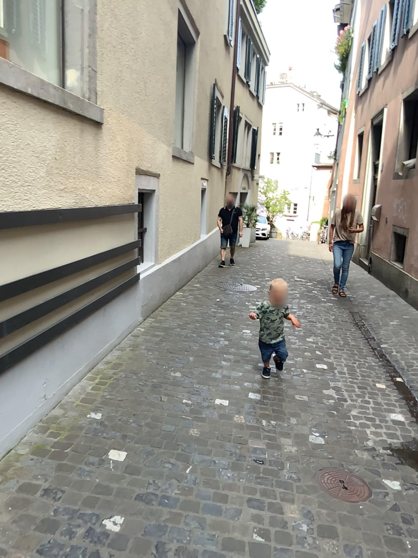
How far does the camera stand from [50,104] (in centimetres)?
268

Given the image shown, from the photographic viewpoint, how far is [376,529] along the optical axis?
7.15ft

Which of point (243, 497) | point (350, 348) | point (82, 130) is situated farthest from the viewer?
point (350, 348)

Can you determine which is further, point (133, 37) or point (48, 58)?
point (133, 37)

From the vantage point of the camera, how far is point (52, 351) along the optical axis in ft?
9.41

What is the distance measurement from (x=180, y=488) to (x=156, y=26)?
14.8ft

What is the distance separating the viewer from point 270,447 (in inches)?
110

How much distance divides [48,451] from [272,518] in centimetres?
120

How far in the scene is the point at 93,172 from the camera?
3439 millimetres

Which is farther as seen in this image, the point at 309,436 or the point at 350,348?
the point at 350,348

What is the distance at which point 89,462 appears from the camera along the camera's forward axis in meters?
2.40

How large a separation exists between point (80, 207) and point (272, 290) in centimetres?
164

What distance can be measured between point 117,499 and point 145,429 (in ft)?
2.20

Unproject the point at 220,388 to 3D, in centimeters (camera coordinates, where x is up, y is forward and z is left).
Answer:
(-89, 357, -9)

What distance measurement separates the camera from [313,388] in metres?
3.77

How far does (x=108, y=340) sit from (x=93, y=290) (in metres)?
0.55

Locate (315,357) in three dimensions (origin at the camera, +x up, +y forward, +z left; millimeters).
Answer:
(-824, 4512, -1049)

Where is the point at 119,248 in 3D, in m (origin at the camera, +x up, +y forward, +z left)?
(0.22, 4.17, 0.80)

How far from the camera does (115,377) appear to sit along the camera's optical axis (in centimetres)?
354

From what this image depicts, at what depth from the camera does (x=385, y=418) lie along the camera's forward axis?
334 cm

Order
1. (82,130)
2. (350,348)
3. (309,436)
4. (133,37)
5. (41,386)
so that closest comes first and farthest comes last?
(41,386)
(309,436)
(82,130)
(133,37)
(350,348)

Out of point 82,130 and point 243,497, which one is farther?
point 82,130

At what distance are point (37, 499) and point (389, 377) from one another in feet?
10.3
